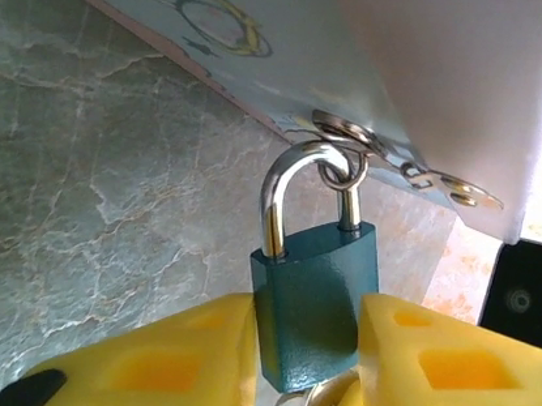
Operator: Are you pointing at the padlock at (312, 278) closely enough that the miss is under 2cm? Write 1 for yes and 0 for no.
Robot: 1
